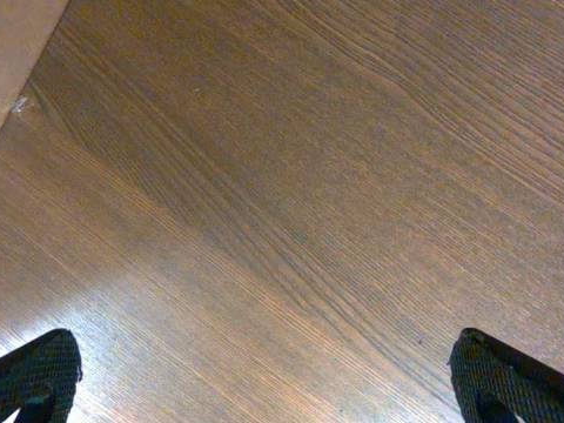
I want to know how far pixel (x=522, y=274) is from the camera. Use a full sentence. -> The camera depth at pixel (x=522, y=274) is 27.2 centimeters.
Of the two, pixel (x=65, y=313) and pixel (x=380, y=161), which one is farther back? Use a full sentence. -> Between pixel (x=65, y=313) and pixel (x=380, y=161), the more distant from the lens is pixel (x=65, y=313).
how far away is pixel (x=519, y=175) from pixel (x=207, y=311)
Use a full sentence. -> The actual distance between pixel (x=207, y=311) and pixel (x=519, y=175) is close to 25.3 centimeters.
